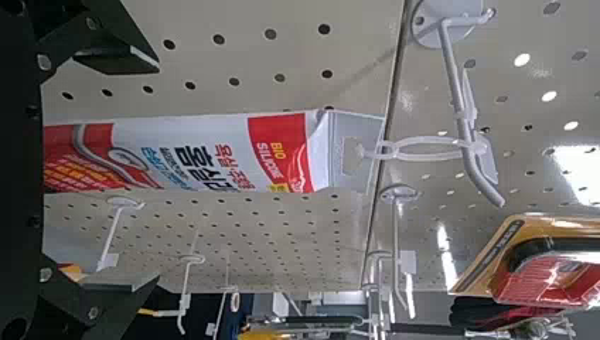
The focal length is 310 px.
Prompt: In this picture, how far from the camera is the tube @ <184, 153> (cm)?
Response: approximately 11.0 centimeters

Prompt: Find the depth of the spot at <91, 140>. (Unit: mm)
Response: approximately 113 millimeters

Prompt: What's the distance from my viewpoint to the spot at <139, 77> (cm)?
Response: approximately 19.1 centimeters

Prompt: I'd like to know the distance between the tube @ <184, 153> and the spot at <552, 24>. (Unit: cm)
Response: approximately 18.9 centimeters

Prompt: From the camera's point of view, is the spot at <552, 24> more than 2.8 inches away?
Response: yes

